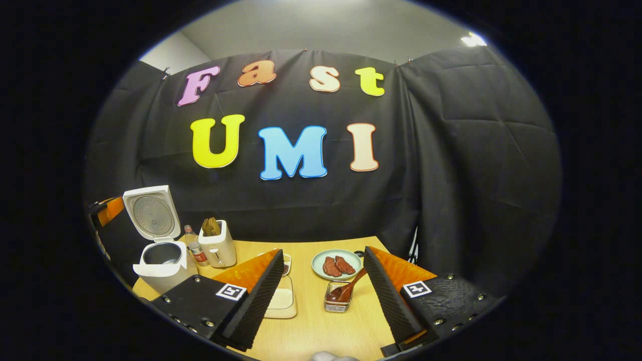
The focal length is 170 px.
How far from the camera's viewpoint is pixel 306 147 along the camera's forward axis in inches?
32.59

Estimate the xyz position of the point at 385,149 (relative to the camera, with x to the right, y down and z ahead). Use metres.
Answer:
(0.378, -0.233, 0.905)

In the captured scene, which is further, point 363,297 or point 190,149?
point 190,149

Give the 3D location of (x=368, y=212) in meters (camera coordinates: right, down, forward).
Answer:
(0.267, 0.188, 0.914)

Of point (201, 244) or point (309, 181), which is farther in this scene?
point (309, 181)

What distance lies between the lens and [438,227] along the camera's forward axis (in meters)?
0.661

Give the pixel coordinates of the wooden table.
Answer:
(321,331)

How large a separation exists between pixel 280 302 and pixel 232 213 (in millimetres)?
612

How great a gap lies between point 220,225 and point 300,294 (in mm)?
480

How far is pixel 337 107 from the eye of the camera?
0.833m

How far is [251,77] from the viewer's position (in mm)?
692

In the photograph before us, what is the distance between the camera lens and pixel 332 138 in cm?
84.7

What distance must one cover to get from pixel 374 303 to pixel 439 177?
28.99 inches

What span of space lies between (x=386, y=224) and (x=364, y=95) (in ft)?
3.045

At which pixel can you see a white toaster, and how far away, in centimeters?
(218, 246), 48.2 centimeters

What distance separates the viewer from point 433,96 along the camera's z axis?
2.194ft

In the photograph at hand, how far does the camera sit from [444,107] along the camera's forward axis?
2.032 ft

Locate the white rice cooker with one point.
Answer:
[161,265]

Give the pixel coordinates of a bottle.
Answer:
[187,234]

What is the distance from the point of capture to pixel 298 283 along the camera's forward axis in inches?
18.98

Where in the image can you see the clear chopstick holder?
[338, 300]

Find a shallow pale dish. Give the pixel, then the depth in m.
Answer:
(282, 301), 0.379 m
